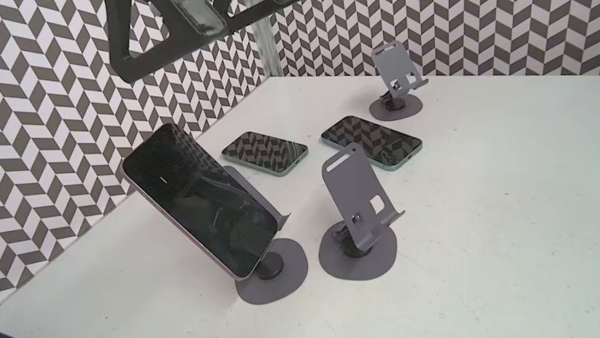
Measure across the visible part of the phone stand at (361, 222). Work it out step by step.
Real span ≈ 12.2 cm
Edges: (359, 279), (364, 152)
Span in pixels = sqrt((364 - 359)^2 + (279 - 152)^2) = 127 px
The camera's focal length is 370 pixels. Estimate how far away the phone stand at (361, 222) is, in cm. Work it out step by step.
Distance = focal length * real span / span in pixels = 370 * 12.2 / 127 = 35.5 cm
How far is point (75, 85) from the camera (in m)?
0.569
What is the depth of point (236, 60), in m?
0.834
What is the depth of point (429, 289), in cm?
34.6
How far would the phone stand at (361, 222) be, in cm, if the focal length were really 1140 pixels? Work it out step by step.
Distance = focal length * real span / span in pixels = 1140 * 12.2 / 127 = 109.5 cm
